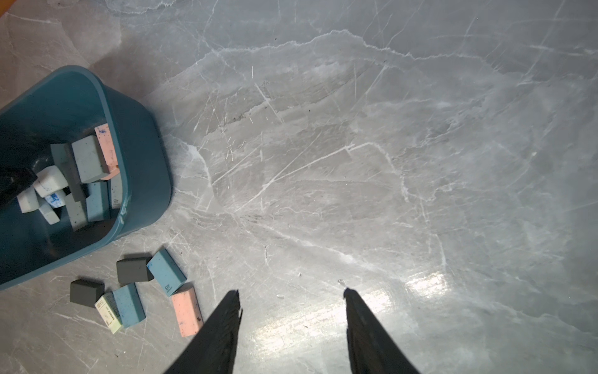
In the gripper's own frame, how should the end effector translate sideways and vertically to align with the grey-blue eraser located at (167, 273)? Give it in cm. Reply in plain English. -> Move 14.4 cm left and 10.4 cm down.
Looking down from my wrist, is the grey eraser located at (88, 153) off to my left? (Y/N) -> Y
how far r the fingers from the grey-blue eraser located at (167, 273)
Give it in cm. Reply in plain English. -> 20.7 cm in a straight line.
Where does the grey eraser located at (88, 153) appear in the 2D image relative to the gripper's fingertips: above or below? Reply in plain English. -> The grey eraser located at (88, 153) appears above the gripper's fingertips in the 2D image.
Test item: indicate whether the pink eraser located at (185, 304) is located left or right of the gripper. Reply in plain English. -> Left, that's it.
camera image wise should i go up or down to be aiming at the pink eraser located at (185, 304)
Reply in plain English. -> Needs to go down.
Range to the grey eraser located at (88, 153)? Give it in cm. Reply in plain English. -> Looks like 23.0 cm.
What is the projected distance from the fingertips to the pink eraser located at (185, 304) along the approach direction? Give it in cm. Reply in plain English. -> It's 8.8 cm.
